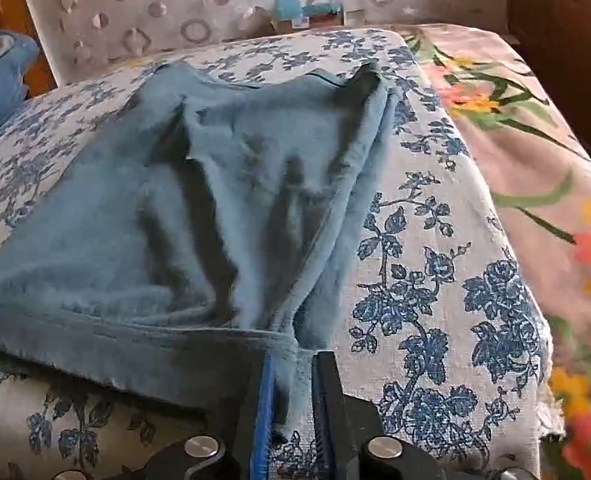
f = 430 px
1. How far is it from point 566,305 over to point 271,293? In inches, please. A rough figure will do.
Close to 17 in.
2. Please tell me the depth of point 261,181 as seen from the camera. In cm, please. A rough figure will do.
That's 24 cm.
